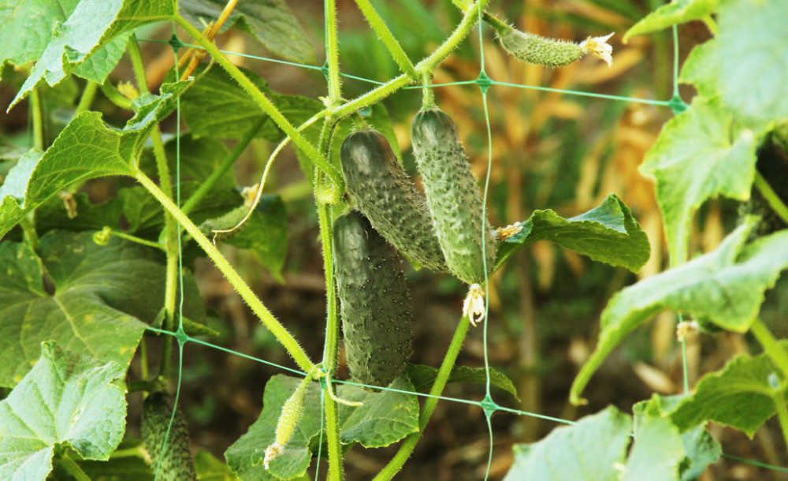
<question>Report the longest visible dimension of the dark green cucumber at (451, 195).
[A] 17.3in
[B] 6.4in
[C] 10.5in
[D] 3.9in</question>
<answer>[D] 3.9in</answer>
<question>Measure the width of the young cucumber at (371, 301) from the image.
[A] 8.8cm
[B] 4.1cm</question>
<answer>[B] 4.1cm</answer>
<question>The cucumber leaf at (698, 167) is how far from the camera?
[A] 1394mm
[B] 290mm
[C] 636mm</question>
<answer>[C] 636mm</answer>
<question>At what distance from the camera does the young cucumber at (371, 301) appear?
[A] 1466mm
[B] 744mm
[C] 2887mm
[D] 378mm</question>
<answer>[B] 744mm</answer>
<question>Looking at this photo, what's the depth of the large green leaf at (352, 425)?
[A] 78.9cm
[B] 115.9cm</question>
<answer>[A] 78.9cm</answer>
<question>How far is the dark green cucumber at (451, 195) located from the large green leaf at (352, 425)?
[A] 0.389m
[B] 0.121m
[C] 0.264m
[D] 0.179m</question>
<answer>[D] 0.179m</answer>
